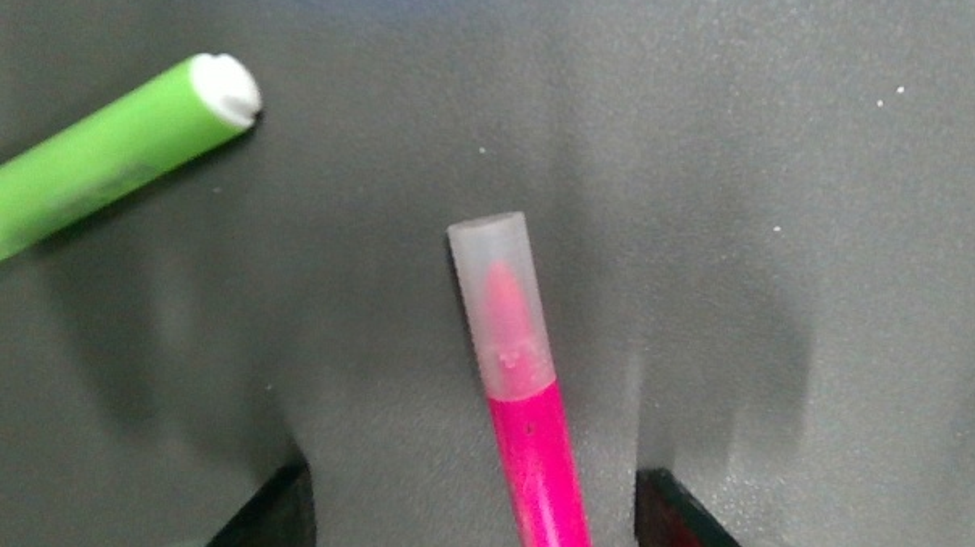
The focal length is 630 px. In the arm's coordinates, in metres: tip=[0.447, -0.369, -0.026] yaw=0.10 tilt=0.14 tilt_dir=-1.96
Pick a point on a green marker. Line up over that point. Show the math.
Green marker: pixel (199, 104)
Going straight down, the gripper lands at: (482, 507)
Gap right in the image ≈ -0.045 m
Gap up in the image ≈ 0.102 m
Image right, in the arm's axes = (cos(yaw), sin(yaw)) = (cos(0.10), sin(0.10)) = (0.995, 0.100)
Image up, in the arm's axes = (-sin(yaw), cos(yaw)) = (-0.100, 0.995)
Move = gap right * image right + gap up * image up = -0.045 * (0.995, 0.100) + 0.102 * (-0.100, 0.995) = (-0.055, 0.097) m
New position = tip + move = (0.447, -0.369) + (-0.055, 0.097) = (0.392, -0.272) m
Length of the move = sqrt((-0.055)^2 + 0.097^2) = 0.112 m
Lined up to begin with (within 0.02 m)? 0.112 >= 0.02, so no
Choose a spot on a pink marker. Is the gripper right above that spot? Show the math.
Pink marker: pixel (489, 247)
Going straight down, the gripper lands at: (482, 507)
Gap right in the image ≈ 0.007 m
Gap up in the image ≈ 0.074 m
Image right, in the arm's axes = (cos(yaw), sin(yaw)) = (cos(0.10), sin(0.10)) = (0.995, 0.100)
Image up, in the arm's axes = (-sin(yaw), cos(yaw)) = (-0.100, 0.995)
Move = gap right * image right + gap up * image up = 0.007 * (0.995, 0.100) + 0.074 * (-0.100, 0.995) = (0.000, 0.074) m
New position = tip + move = (0.447, -0.369) + (0.000, 0.074) = (0.447, -0.295) m
Length of the move = sqrt(0.000^2 + 0.074^2) = 0.074 m
Lined up (within 0.02 m)? 0.074 >= 0.02, so no
